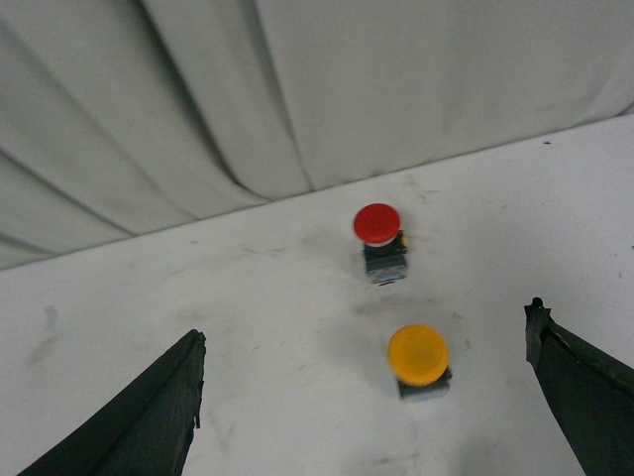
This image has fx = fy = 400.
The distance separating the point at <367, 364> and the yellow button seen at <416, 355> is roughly 8.9cm.
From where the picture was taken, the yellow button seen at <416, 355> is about 24.6cm away.
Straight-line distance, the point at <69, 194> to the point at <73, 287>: 14.1cm.
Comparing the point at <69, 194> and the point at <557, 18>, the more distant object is the point at <69, 194>.
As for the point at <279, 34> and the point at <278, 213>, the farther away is the point at <278, 213>.
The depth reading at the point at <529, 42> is 29.4cm.
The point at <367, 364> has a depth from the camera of 32.7cm.
